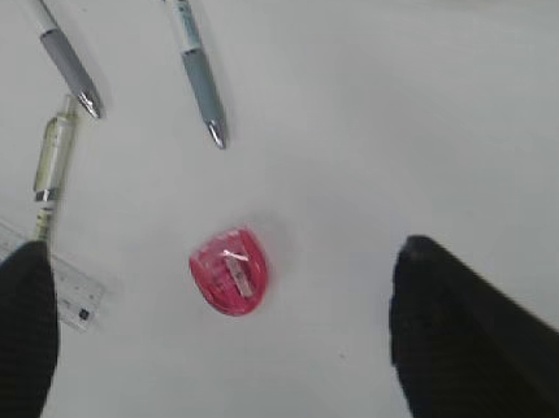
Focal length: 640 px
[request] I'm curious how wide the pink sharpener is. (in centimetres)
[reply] around 3.8 centimeters
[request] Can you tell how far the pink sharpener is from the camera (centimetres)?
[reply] around 33.9 centimeters
